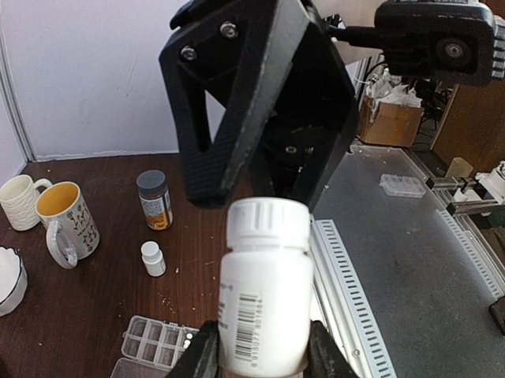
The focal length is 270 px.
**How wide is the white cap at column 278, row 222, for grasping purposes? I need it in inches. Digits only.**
0.6

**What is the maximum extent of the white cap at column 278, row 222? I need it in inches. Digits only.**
1.1

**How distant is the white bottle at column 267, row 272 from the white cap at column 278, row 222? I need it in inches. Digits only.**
0.6

